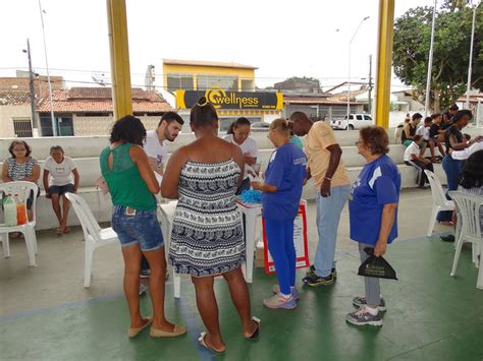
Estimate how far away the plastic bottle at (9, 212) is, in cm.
369.3
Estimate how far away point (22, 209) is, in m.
3.785
